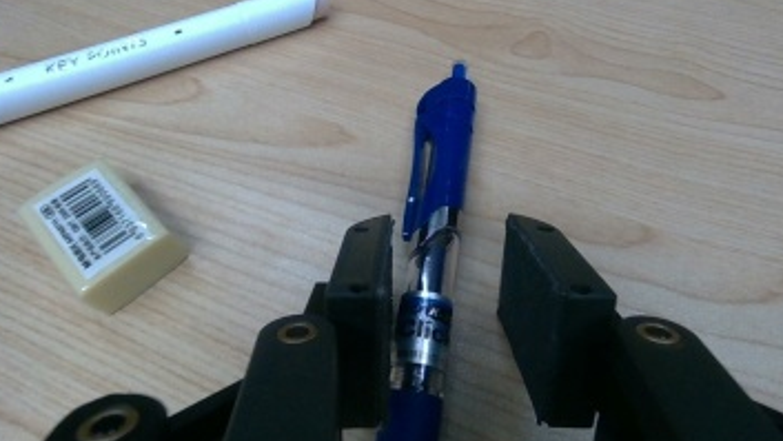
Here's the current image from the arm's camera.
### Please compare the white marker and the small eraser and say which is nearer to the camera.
Comparing the white marker with the small eraser, the nearer to the camera is the small eraser.

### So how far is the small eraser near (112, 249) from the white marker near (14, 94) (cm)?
Going straight from the small eraser near (112, 249) to the white marker near (14, 94) covers 6.9 centimetres.

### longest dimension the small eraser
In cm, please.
Taking its longest dimension, the small eraser measures about 3.3 centimetres.

